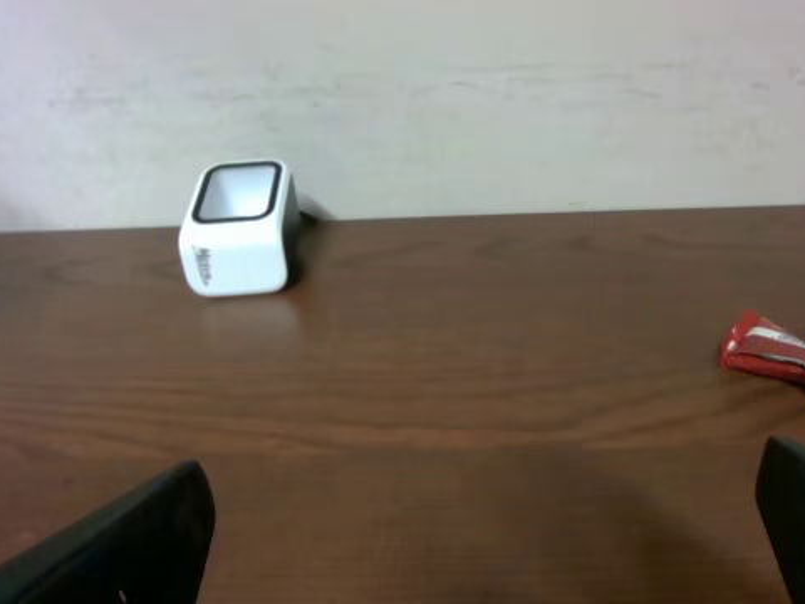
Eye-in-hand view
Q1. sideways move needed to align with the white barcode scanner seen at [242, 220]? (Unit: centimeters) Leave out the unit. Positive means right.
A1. -19.7

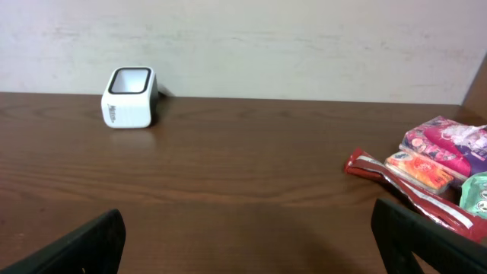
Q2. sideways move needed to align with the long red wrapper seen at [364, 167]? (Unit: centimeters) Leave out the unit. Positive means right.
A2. 17.8

